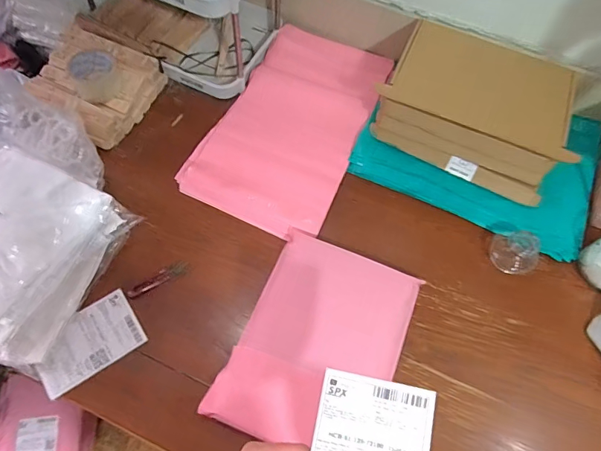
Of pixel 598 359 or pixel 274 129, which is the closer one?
pixel 598 359

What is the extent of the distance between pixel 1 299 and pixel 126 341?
177 mm

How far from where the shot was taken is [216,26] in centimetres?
96.3

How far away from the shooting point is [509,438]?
0.626 meters

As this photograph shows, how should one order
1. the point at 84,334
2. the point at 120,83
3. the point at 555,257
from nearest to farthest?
the point at 84,334, the point at 555,257, the point at 120,83

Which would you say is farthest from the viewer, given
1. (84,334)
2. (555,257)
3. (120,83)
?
(120,83)

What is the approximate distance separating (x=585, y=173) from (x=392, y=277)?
461 mm

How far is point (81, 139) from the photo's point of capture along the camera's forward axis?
2.458 feet

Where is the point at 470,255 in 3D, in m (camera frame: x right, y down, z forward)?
(0.307, 0.054, 0.760)

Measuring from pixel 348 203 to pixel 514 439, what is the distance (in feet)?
1.481

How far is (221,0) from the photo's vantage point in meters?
0.704

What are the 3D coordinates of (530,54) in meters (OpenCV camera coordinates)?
(0.437, -0.324, 0.799)

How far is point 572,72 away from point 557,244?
0.320 meters

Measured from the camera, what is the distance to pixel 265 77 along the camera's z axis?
0.901 meters

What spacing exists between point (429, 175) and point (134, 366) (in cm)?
60.4

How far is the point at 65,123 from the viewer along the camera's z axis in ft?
2.503

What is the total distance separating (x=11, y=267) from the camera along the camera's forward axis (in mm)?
570

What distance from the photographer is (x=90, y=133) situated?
0.761m

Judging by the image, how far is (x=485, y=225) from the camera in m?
0.770

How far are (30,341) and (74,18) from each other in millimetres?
665

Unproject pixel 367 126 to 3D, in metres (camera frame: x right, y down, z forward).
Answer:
(0.134, -0.197, 0.836)

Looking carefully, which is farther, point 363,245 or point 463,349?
point 363,245

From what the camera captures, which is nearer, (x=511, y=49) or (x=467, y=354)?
(x=467, y=354)
